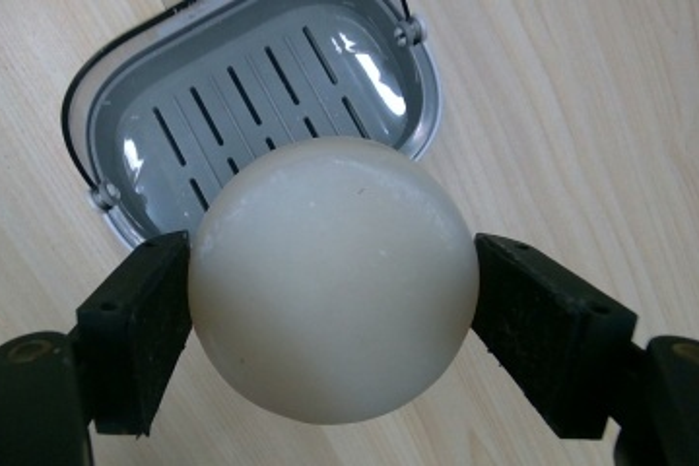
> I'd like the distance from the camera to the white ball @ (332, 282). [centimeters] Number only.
7.9
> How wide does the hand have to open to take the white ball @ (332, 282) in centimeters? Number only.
5.8
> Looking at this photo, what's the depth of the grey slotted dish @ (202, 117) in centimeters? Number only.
18.1
